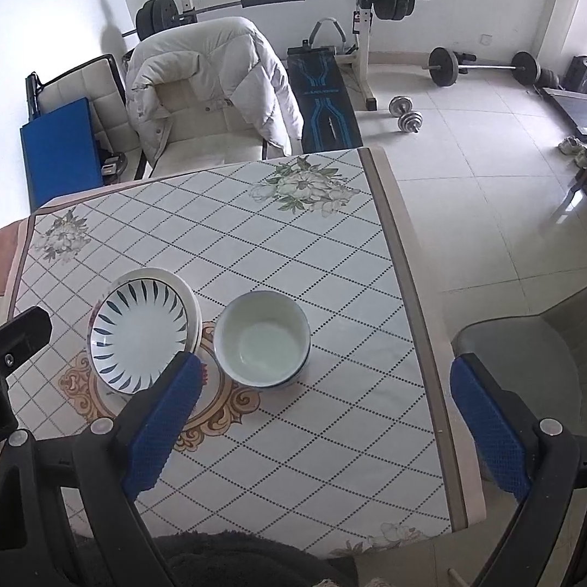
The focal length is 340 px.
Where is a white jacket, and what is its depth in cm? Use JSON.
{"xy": [226, 59], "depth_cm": 86.6}
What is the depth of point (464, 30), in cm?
184.7
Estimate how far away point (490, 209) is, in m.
1.451
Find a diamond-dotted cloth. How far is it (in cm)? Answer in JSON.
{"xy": [332, 467], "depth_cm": 37.8}
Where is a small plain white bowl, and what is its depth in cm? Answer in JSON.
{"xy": [262, 339], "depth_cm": 42.8}
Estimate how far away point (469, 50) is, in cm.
200.3
